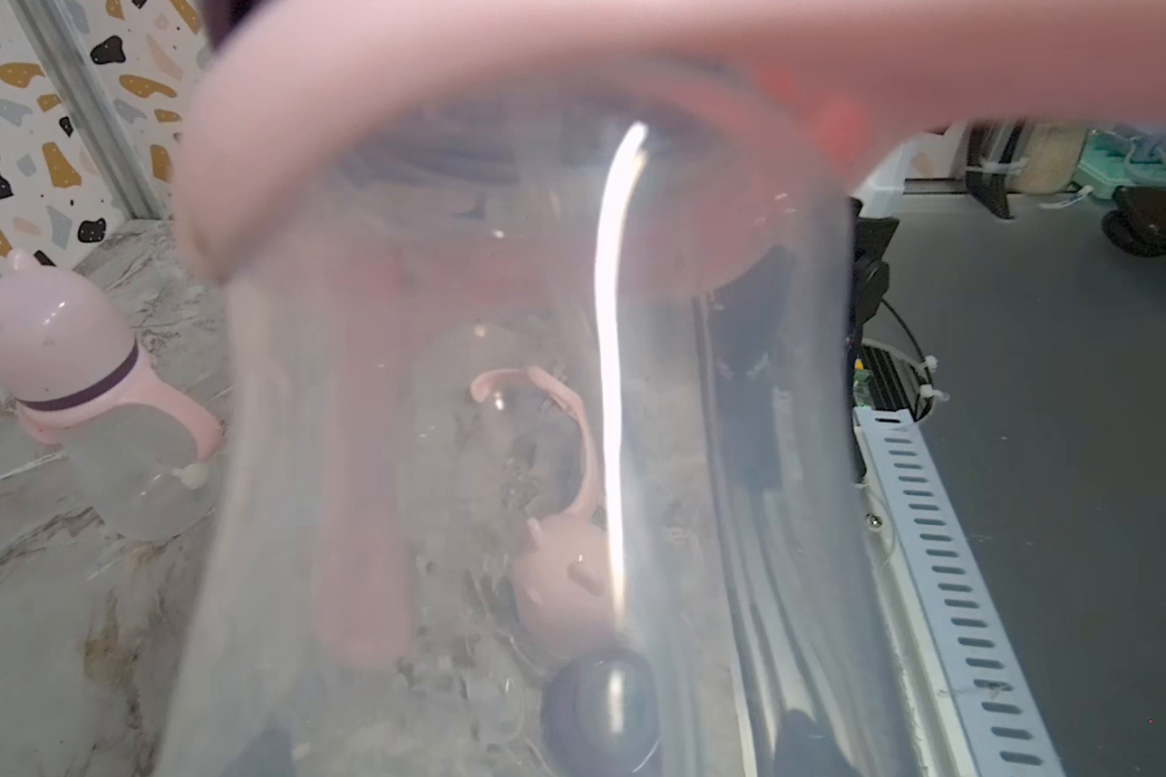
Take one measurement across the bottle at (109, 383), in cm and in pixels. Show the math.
Physical span: about 7.6 cm
Opposite edges: (43, 442), (145, 351)
Span in the image = sqrt((145 - 43)^2 + (442 - 351)^2) = 137 px
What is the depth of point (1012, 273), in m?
0.574
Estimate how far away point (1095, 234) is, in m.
0.608
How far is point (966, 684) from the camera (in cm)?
32.7
